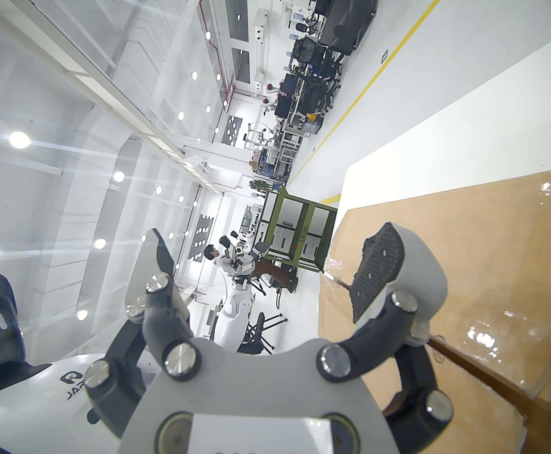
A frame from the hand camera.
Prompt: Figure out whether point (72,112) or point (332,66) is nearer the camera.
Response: Point (72,112).

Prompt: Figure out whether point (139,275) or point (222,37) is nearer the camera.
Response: Point (139,275).

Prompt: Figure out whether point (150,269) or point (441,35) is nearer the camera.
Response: Point (150,269).

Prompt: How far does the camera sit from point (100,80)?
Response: 3.03 m.

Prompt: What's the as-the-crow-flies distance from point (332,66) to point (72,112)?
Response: 4.93 m.

